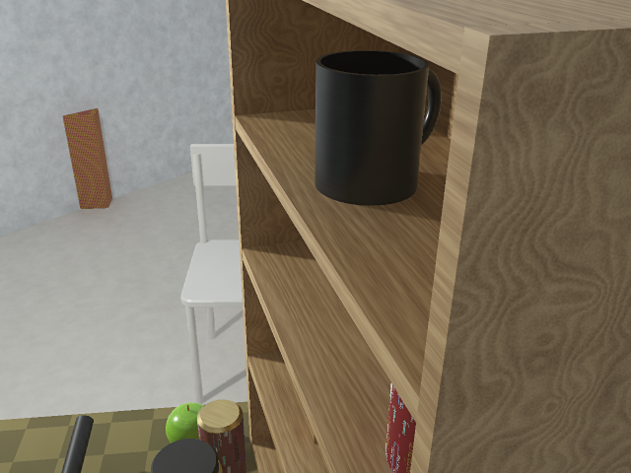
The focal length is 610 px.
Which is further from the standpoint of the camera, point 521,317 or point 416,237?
point 416,237

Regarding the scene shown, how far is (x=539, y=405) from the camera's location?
0.264 metres

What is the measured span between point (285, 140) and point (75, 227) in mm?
3171

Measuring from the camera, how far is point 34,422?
2.863ft

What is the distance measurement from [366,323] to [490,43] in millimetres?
171

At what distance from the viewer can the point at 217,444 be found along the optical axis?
2.287 feet

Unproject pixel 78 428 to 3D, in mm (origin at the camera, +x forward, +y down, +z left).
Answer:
(769, 241, 298)

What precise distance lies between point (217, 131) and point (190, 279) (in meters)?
2.260

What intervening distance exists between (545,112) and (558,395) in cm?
13.3

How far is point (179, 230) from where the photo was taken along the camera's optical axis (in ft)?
11.188

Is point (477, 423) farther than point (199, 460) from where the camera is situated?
No

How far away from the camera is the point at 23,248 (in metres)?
3.207

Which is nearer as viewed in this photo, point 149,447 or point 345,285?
point 345,285

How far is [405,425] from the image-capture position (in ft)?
1.238

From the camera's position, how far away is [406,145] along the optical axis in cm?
41.5

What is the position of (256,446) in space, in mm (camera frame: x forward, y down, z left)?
(819, 282, 79)

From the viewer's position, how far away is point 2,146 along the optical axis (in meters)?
3.174
